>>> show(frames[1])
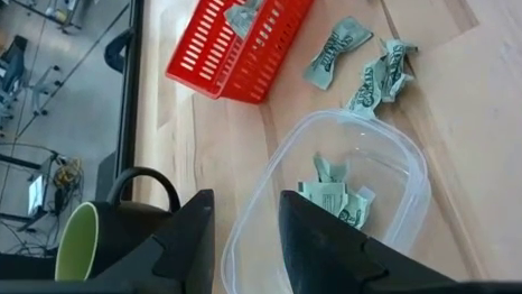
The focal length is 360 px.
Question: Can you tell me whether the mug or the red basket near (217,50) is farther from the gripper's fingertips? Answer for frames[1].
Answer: The red basket

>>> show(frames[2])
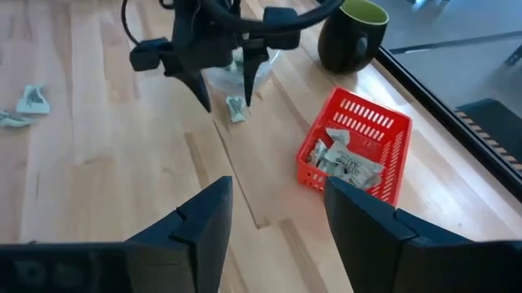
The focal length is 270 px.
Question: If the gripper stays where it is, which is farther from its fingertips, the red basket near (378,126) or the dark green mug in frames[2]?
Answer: The dark green mug

